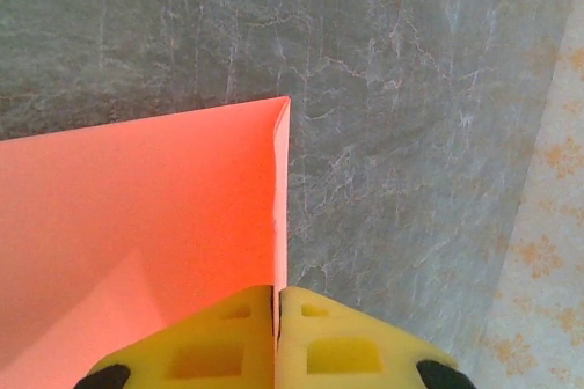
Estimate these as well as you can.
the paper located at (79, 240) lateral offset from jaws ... left: 0.042 m
